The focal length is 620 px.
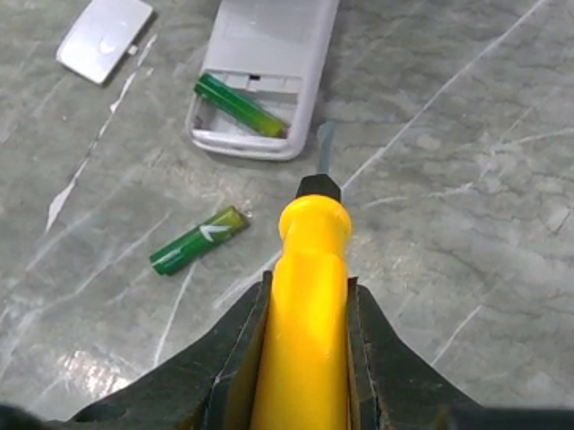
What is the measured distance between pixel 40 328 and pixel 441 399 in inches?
9.81

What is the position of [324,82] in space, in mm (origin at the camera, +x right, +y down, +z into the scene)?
(18, -60, 285)

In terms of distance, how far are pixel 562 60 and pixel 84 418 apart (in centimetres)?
24.5

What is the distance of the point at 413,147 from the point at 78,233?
0.526 ft

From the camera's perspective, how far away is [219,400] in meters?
0.08

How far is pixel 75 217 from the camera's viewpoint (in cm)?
30.2

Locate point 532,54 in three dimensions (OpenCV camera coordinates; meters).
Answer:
(0.106, -0.069, 0.261)

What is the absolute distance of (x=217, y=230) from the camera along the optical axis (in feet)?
0.88

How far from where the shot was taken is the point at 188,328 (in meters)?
0.27

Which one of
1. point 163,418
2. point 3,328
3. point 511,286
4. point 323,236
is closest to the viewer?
point 163,418

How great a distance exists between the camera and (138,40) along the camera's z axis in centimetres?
32.4

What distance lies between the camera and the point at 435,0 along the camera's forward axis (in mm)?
282

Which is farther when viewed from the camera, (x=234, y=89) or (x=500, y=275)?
(x=234, y=89)

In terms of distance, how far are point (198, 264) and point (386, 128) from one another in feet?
0.33

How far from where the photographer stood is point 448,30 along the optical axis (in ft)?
0.90

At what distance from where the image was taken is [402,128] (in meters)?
0.27

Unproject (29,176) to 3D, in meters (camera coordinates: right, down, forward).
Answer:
(-0.127, -0.019, 0.318)

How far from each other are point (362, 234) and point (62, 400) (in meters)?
0.15

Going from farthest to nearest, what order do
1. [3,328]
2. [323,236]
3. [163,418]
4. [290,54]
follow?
[3,328], [290,54], [323,236], [163,418]

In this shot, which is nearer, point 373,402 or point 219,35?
point 373,402

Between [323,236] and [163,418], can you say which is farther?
[323,236]

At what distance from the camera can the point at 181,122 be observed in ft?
0.99

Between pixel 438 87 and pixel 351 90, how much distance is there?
0.127 feet
